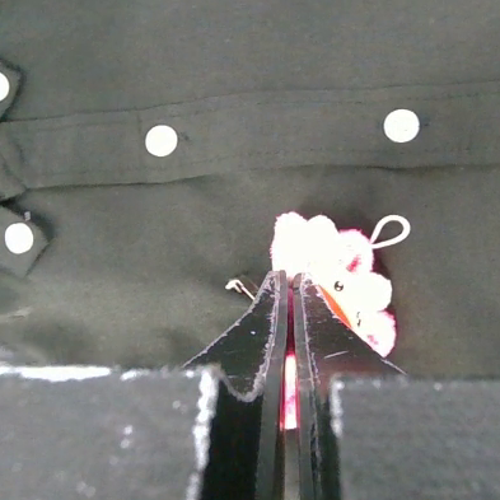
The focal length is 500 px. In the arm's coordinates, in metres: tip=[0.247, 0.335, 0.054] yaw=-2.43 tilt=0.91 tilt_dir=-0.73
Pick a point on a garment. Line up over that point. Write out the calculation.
Garment: pixel (266, 42)
Spot straight below the gripper: (310, 273)
Offset right in the picture: about -0.016 m
Offset up in the picture: about 0.086 m
Picture right, in the arm's axes = (cos(yaw), sin(yaw)) = (cos(-2.43), sin(-2.43)) = (-0.757, -0.653)
Picture up, in the arm's axes = (-sin(yaw), cos(yaw)) = (0.653, -0.757)
Move = offset right * picture right + offset up * picture up = -0.016 * (-0.757, -0.653) + 0.086 * (0.653, -0.757) = (0.068, -0.055) m
Goal = tip + move = (0.247, 0.335) + (0.068, -0.055) = (0.315, 0.280) m
Length of the move = sqrt(0.068^2 + (-0.055)^2) = 0.087 m
Lined up before the move (within 0.02 m)? 0.087 >= 0.02, so no
